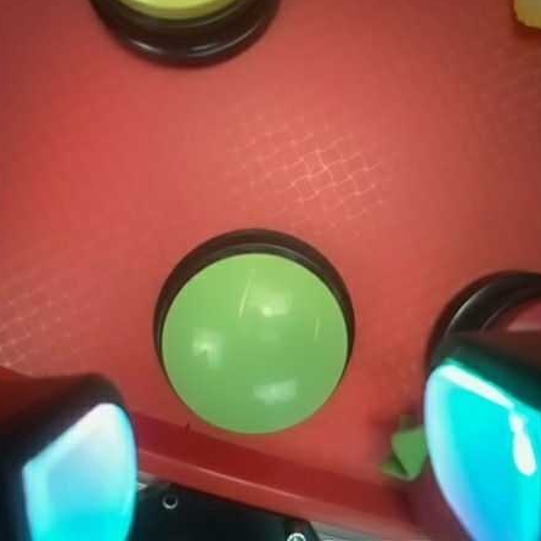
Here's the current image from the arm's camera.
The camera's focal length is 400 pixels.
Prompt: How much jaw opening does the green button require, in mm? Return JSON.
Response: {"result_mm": 71}

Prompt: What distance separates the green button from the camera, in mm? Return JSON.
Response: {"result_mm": 150}

